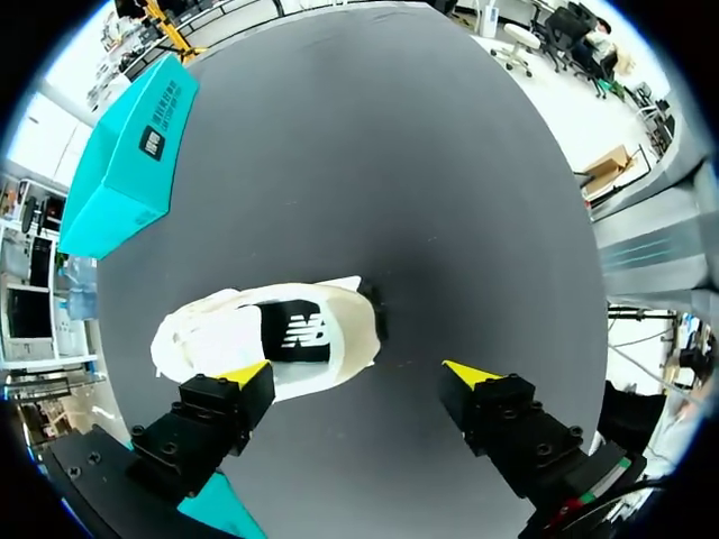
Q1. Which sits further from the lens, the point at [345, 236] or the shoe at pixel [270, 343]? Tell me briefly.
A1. The farther one is the point at [345, 236].

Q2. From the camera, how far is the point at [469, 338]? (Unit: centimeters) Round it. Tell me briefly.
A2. Roughly 24 cm from the viewpoint.

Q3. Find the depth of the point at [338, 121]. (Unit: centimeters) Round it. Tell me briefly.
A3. Around 28 cm.

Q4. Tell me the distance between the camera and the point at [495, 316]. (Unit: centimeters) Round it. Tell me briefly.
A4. About 24 cm from the camera.

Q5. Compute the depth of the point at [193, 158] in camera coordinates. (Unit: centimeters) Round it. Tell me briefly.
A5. Somewhere near 29 cm.

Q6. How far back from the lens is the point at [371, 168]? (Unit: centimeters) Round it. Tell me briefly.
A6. Roughly 26 cm from the viewpoint.

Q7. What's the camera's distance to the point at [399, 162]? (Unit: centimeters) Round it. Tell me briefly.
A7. 26 cm from the camera.

